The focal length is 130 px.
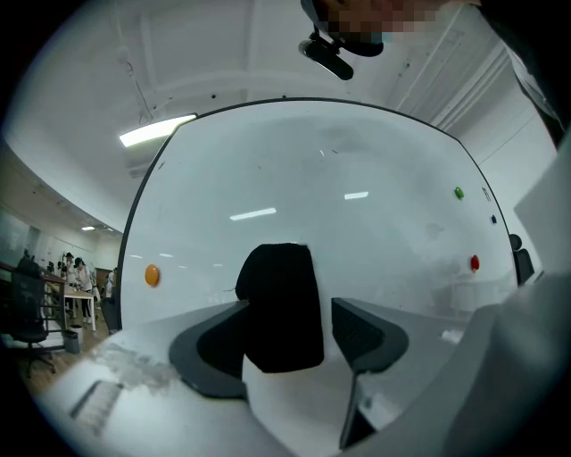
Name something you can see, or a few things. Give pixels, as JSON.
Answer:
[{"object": "strip light", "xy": [159, 130]}]

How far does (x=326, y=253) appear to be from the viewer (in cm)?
14.4

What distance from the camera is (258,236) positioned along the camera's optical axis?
0.509ft

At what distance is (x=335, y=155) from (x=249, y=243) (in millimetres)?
189

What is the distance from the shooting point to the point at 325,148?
0.202 meters

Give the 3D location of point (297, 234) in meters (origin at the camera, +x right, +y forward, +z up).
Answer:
(0.012, 0.154, -0.005)

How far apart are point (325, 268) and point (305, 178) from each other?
12.1 cm

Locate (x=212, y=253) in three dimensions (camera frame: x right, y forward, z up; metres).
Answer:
(-0.090, 0.150, -0.029)

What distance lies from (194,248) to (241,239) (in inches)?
2.66

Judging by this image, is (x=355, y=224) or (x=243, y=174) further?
(x=243, y=174)

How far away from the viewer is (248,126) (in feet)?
0.789

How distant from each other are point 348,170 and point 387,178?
0.069 meters

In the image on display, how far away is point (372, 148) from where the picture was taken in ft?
0.668

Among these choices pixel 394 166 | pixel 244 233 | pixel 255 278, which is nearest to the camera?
pixel 255 278

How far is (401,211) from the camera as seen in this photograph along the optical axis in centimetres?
15.7

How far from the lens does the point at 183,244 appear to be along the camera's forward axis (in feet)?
0.514

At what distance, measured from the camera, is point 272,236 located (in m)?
0.154

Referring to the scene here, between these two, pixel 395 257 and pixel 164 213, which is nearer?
pixel 395 257
